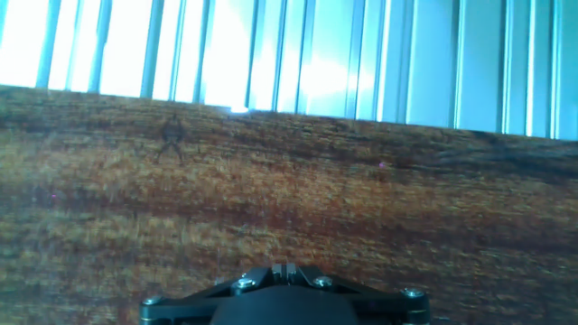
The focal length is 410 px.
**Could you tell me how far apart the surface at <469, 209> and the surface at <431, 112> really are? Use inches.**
3.2 inches

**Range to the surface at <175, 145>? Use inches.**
12.3 inches

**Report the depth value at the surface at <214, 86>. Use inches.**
12.6 inches

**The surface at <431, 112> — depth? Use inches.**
12.8 inches

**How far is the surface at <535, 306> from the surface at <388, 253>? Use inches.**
4.7 inches

